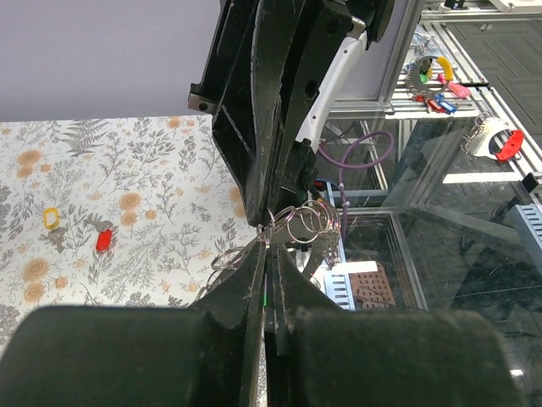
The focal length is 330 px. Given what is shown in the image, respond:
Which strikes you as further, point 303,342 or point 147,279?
point 147,279

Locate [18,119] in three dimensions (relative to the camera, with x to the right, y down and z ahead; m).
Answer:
(-0.621, -0.214, 0.792)

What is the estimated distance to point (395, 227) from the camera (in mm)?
579

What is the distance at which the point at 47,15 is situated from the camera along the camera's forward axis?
2.040ft

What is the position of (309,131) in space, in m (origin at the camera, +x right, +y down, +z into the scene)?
(0.054, -0.113, 0.486)

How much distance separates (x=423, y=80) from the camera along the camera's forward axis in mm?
829

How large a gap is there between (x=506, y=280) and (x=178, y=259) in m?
0.528

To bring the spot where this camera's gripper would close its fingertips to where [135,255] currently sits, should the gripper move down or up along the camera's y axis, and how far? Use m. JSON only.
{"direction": "down", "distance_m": 0.060}

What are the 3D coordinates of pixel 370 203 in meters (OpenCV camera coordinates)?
(0.180, -0.009, 0.610)

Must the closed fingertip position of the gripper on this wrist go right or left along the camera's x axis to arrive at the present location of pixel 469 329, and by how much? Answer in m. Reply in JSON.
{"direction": "right", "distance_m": 0.023}

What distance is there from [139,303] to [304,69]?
0.441 m

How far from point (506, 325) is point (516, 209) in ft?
0.770

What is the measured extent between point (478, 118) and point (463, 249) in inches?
15.04

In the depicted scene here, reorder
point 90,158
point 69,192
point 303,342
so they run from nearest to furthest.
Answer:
point 303,342, point 69,192, point 90,158

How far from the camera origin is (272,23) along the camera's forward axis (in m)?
0.162

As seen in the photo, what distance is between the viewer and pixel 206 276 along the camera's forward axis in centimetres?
52.0

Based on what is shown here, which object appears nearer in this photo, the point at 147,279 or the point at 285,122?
the point at 285,122

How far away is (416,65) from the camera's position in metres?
0.849

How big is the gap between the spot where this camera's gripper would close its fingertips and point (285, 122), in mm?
74

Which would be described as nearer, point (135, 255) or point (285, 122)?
point (285, 122)

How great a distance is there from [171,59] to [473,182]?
671mm

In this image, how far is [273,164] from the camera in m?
0.184

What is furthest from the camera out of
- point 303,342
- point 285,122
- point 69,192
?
point 69,192

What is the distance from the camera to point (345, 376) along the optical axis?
3.0 centimetres

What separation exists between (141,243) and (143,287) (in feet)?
0.267

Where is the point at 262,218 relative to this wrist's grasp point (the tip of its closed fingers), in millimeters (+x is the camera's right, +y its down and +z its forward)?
(-2, -13, 37)

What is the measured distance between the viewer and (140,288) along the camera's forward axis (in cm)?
50.7
